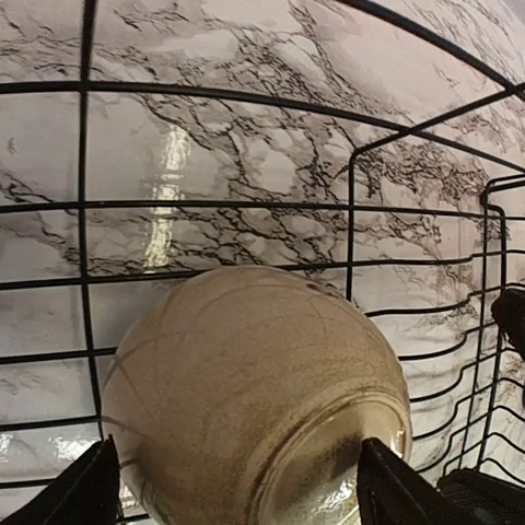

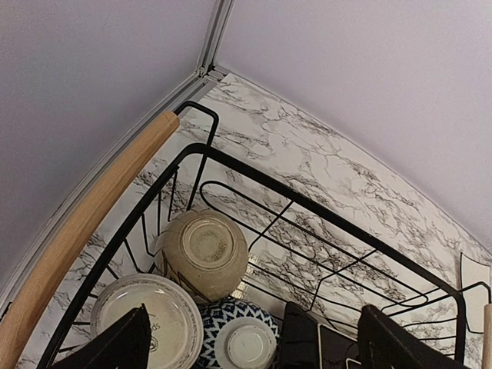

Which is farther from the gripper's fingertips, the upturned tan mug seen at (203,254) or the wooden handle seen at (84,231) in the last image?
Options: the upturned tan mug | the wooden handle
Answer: the upturned tan mug
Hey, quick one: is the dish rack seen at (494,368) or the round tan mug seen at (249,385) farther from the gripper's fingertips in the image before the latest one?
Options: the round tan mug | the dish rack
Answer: the dish rack
